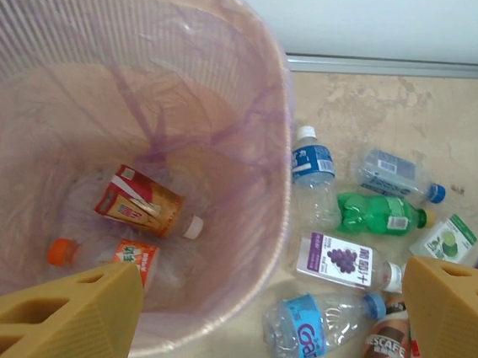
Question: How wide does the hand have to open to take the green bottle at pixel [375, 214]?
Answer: 2.2 inches.

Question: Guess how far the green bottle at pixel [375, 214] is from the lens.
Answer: 18.8 inches.

